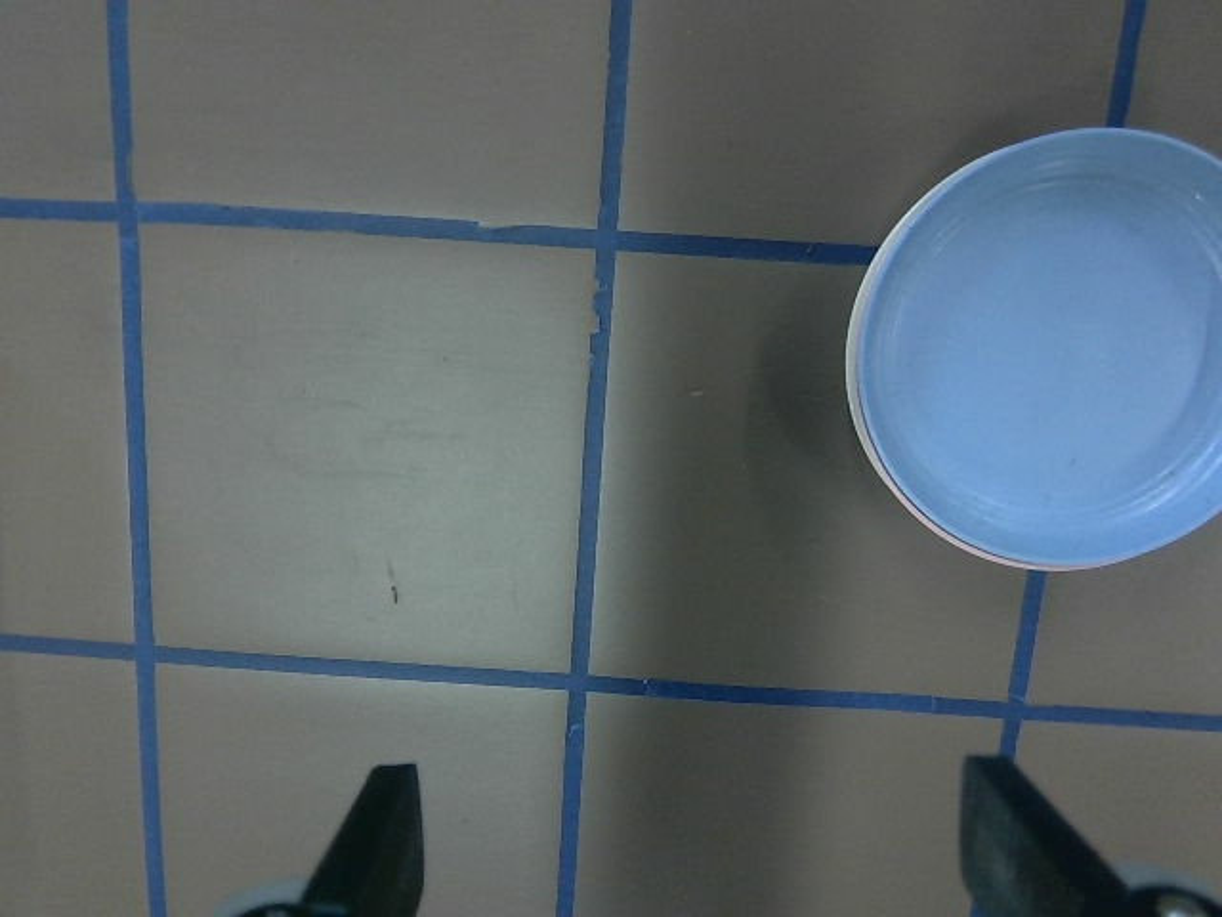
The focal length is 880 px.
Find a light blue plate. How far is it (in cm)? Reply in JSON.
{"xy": [1037, 339], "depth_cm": 44.2}
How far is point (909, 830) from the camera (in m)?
0.51
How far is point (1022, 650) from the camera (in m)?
0.48
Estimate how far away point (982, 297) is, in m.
0.44
